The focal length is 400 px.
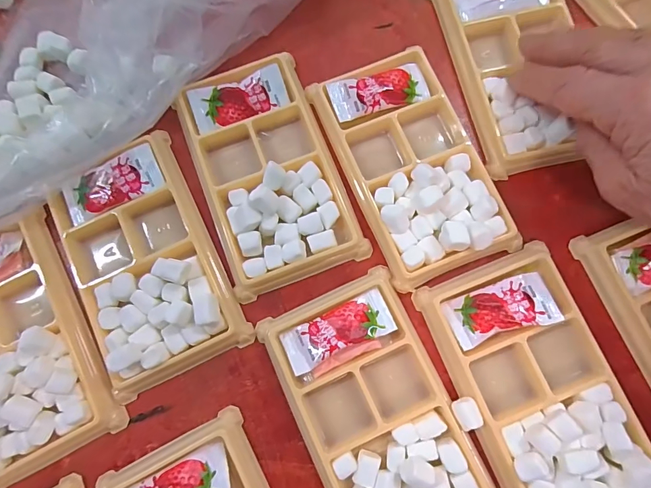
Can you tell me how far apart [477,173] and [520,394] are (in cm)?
12.2

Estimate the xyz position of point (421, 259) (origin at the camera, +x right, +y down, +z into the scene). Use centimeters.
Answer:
(5.1, 0.8, 21.3)

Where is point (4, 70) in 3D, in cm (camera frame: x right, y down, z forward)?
(-20.1, -10.9, 24.6)

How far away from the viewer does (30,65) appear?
24.2 centimetres

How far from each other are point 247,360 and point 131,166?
0.129 metres

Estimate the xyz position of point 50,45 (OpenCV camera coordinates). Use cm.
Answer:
(-16.6, -12.0, 23.7)

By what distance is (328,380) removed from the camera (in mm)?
208

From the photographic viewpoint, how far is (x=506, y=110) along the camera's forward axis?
0.769ft

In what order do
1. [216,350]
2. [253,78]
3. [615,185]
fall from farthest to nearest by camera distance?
[253,78]
[216,350]
[615,185]

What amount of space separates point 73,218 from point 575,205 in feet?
0.953

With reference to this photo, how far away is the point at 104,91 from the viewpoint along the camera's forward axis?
0.223m

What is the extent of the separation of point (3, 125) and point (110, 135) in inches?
2.48

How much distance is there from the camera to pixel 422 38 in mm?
259

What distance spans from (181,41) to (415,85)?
14.2 cm

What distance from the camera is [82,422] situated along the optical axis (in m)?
0.199

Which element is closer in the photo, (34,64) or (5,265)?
(5,265)

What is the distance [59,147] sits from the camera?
0.713ft

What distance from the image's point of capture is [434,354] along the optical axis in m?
0.217

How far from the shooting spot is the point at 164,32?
233mm

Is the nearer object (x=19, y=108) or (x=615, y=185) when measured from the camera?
(x=615, y=185)

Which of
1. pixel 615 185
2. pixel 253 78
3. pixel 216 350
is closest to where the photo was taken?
pixel 615 185

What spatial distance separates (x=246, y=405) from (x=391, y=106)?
0.624 feet

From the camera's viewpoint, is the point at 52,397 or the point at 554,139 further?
the point at 554,139
